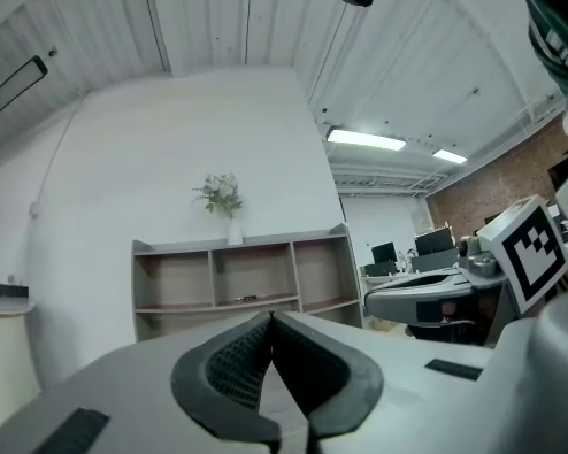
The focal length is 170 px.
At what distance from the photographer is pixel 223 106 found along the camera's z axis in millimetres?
1024

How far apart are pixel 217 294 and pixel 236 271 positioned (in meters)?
0.134

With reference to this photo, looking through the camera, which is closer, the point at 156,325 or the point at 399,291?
the point at 399,291

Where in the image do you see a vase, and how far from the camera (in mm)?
[236, 232], 722 mm

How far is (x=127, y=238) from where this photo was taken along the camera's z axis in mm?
663

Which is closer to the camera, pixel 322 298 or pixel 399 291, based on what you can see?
pixel 399 291

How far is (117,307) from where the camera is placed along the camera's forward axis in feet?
1.850

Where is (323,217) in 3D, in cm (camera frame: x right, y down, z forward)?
(21.3, -4.9, 92.5)

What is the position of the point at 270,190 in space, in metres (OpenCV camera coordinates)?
(-0.068, -0.195, 0.902)

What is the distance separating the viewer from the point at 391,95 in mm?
1842

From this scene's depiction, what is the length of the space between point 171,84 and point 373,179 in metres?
4.471

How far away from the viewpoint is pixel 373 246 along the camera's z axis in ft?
13.971

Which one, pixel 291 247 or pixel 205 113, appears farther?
pixel 205 113

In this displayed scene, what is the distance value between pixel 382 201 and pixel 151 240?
214.36 inches

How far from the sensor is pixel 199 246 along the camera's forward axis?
74.1cm

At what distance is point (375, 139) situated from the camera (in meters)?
1.988

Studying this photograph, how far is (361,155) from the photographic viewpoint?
10.192 feet

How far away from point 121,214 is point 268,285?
0.841 metres
